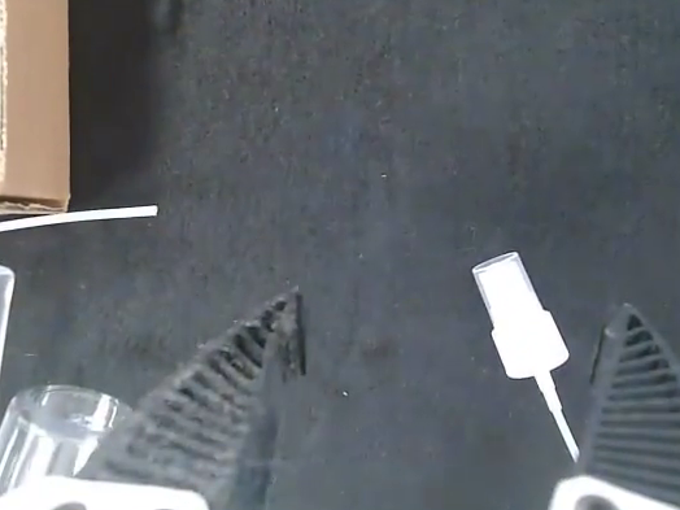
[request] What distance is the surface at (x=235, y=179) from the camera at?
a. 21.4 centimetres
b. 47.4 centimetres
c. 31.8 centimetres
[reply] a. 21.4 centimetres
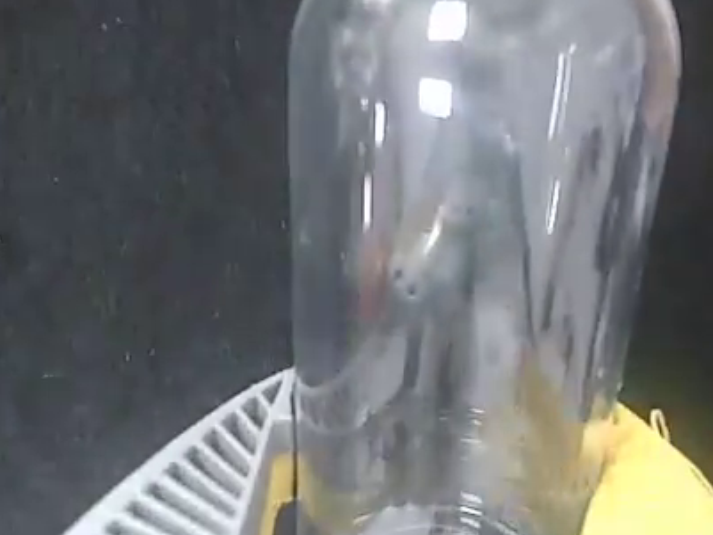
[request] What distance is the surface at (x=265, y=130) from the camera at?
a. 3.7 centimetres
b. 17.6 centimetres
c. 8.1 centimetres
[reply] b. 17.6 centimetres
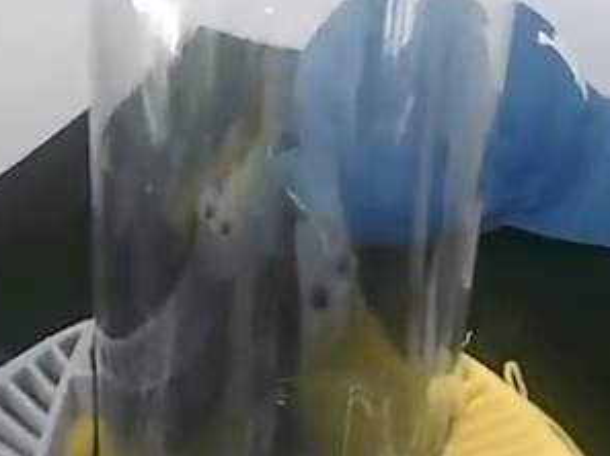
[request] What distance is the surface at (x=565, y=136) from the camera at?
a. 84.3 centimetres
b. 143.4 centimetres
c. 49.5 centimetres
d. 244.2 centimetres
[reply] c. 49.5 centimetres
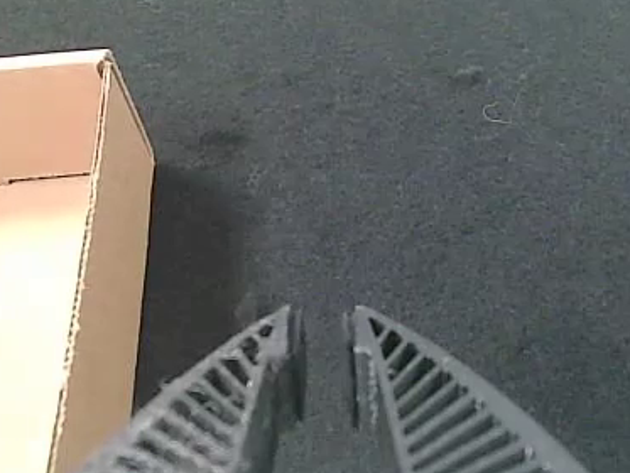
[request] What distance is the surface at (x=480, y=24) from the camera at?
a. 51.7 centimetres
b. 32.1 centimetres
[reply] b. 32.1 centimetres
